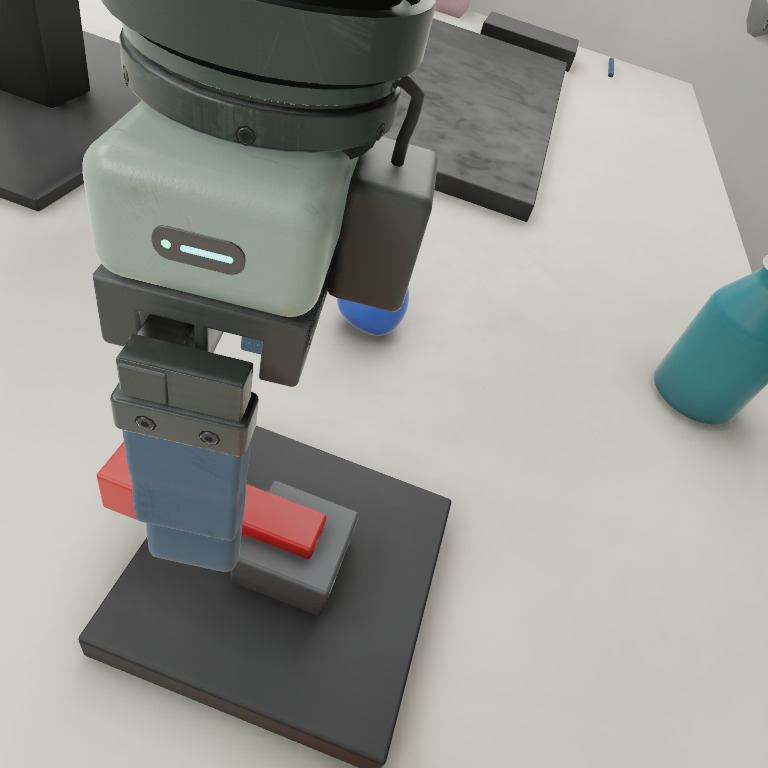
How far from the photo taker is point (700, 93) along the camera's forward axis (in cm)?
136.5

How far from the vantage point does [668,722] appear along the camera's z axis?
1.011 feet

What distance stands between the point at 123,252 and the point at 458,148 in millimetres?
647

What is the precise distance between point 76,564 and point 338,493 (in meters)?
0.138

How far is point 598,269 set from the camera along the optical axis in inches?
24.40

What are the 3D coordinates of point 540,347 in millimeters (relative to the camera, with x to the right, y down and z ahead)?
(133, -31, 506)

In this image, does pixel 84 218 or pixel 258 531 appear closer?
pixel 258 531

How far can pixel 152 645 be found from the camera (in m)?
0.262

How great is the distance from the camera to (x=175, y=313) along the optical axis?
134 mm

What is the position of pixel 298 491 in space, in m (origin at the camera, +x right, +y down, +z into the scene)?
(-0.044, 0.055, 0.303)

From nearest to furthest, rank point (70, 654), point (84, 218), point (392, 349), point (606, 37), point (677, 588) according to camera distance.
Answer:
point (70, 654) → point (677, 588) → point (392, 349) → point (84, 218) → point (606, 37)

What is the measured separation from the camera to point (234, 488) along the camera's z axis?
15.5 cm

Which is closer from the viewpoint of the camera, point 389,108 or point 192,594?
point 389,108

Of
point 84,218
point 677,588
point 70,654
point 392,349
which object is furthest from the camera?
point 84,218

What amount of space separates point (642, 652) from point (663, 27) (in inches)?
56.25

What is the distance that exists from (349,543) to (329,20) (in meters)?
0.260

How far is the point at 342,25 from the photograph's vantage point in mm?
106

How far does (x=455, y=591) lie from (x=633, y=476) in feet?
0.569

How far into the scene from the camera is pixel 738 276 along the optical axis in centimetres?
67.8

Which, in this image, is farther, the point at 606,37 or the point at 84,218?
the point at 606,37

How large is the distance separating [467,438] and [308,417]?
11.2 centimetres

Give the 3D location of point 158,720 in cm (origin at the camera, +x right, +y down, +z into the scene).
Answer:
(-9.9, 14.8, 26.1)

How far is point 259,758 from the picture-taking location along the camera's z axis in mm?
259
